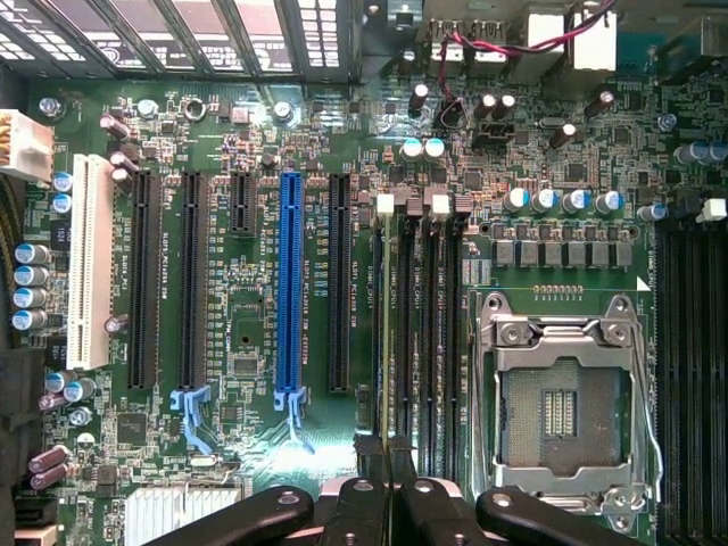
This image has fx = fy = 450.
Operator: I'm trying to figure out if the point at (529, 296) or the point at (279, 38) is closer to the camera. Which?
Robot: The point at (279, 38)
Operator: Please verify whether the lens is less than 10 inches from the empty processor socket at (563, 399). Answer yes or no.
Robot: Yes
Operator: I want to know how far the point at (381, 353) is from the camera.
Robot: About 7.5 inches
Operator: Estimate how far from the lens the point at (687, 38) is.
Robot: About 7.3 inches
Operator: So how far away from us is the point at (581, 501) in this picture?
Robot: About 7.4 inches
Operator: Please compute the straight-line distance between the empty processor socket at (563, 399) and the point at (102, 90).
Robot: About 9.5 inches
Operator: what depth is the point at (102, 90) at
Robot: About 7.7 inches
